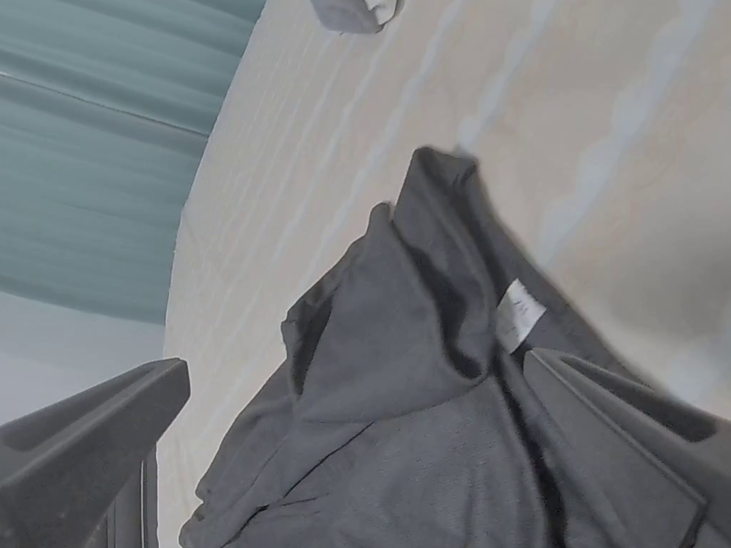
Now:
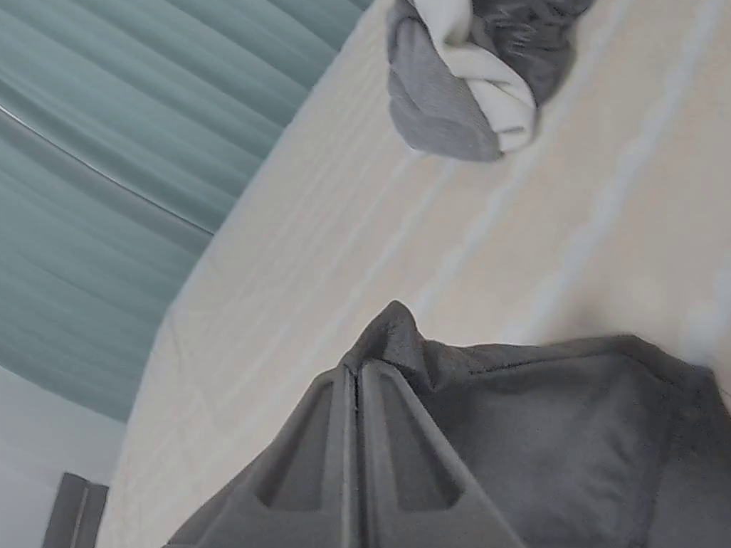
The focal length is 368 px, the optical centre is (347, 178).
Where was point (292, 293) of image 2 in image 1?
[263, 163]
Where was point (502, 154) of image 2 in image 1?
[381, 26]
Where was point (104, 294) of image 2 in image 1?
[123, 214]
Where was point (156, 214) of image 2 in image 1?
[153, 129]
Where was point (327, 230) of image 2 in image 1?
[282, 108]
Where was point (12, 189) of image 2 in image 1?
[17, 141]
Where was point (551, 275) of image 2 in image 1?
[395, 110]
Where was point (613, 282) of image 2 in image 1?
[424, 109]
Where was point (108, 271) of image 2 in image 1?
[122, 191]
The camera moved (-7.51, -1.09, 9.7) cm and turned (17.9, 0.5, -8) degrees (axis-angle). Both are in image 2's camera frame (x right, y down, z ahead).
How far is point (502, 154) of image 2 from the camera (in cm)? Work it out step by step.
Match in image 1: (381, 26)
Lens distortion: too large to triangulate
Estimated depth ≈ 26.2 cm
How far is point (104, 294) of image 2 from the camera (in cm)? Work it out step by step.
Match in image 1: (123, 214)
Lens distortion: too large to triangulate
Estimated depth ≈ 162.1 cm
